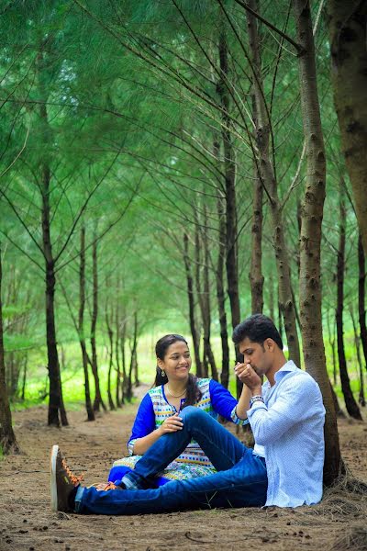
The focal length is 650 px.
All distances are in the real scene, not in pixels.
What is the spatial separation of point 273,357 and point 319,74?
14.0 feet

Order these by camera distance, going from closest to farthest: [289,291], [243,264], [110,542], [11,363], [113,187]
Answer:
[110,542]
[289,291]
[113,187]
[243,264]
[11,363]

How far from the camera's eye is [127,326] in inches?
848

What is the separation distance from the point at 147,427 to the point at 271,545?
1.42 m

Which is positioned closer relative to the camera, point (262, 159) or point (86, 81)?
point (262, 159)

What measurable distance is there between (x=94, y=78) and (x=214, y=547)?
497cm

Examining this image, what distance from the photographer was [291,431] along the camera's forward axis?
3369 mm

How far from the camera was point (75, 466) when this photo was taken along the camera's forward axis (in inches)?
240

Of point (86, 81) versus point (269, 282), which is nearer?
point (86, 81)

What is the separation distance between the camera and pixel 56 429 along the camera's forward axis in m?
10.4

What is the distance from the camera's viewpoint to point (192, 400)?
3.98 meters

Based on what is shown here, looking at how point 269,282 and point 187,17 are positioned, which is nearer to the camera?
point 187,17

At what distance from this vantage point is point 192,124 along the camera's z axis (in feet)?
25.9

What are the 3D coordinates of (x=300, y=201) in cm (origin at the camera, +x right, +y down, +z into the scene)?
(174, -110, 970)

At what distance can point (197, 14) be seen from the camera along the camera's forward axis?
17.8ft

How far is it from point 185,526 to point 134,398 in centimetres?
2014

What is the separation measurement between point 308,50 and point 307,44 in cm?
3

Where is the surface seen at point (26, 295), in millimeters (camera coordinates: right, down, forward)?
(-4387, 550, 18219)

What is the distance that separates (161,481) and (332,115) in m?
5.78

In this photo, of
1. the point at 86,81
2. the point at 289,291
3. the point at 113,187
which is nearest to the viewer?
the point at 289,291

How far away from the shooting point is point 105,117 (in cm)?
761

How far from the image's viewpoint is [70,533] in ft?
10.0

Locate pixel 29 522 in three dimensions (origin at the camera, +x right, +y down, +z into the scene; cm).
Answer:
(-79, 126, 335)
